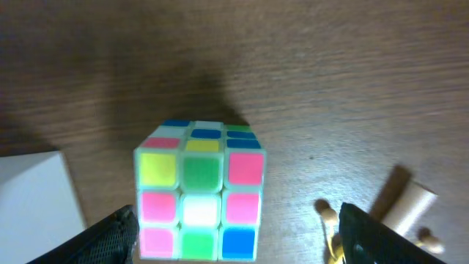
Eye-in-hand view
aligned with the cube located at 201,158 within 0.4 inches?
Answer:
No.
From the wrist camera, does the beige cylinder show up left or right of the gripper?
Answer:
Right.
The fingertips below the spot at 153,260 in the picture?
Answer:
No.
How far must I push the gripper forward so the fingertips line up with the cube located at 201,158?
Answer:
That'd be 0.6 inches.
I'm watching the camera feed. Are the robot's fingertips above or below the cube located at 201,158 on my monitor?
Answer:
The robot's fingertips appear below the cube located at 201,158 in the 2D image.
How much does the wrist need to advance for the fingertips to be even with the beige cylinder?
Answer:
Estimated 2.3 inches.
